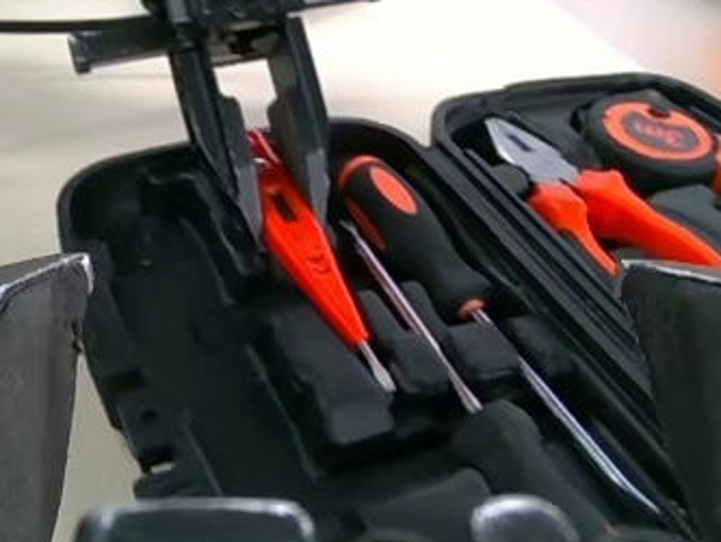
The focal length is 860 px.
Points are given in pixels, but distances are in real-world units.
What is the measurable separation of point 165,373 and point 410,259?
0.091 metres

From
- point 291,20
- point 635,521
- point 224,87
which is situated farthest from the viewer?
point 224,87

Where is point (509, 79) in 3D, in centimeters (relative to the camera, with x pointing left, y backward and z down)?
(-7.8, -45.6, -10.1)

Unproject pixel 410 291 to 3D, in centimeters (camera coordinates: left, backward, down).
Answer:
(-1.6, -28.1, 0.6)

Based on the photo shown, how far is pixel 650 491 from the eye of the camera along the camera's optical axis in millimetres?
235

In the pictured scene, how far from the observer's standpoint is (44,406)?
83 mm

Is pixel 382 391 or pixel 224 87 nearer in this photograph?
pixel 382 391

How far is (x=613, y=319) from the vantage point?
0.880 feet

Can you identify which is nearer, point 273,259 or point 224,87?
point 273,259

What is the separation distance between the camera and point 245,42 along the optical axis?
0.287 meters

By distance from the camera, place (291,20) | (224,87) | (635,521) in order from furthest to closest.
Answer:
(224,87), (291,20), (635,521)

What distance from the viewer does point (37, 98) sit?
38.7 cm

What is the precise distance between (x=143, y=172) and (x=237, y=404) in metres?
0.102

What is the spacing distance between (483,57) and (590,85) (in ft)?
0.315

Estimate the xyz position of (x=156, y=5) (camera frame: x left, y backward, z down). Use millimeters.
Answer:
(67, -280, -88)

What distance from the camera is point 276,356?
0.256m

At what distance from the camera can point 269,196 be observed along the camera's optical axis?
29.2cm

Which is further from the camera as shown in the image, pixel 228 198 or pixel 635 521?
pixel 228 198

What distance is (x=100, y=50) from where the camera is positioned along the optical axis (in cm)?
28.1

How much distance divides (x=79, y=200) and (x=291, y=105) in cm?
7.9

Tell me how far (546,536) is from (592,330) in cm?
22.0

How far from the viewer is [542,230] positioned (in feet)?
0.981

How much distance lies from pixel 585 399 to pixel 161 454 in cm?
12.3
